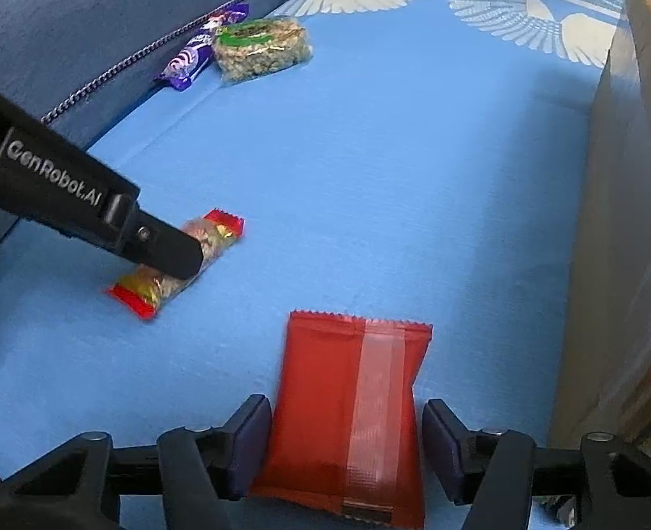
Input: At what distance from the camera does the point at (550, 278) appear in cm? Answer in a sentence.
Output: It's about 21.6 centimetres away.
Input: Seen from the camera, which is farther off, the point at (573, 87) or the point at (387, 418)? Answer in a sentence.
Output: The point at (573, 87) is more distant.
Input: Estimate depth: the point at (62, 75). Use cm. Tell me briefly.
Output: Depth: 27.9 centimetres.
